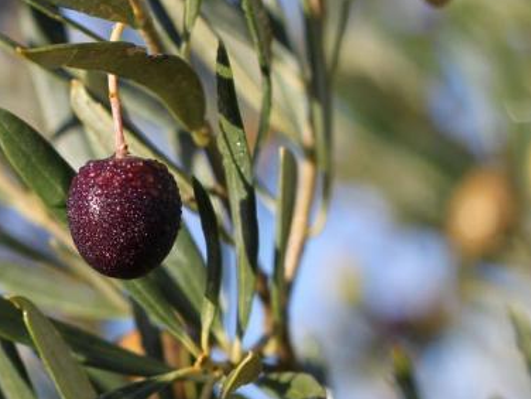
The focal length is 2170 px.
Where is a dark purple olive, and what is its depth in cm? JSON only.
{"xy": [123, 214], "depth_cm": 27.3}
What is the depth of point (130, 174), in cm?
27.4
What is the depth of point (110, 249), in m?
0.274
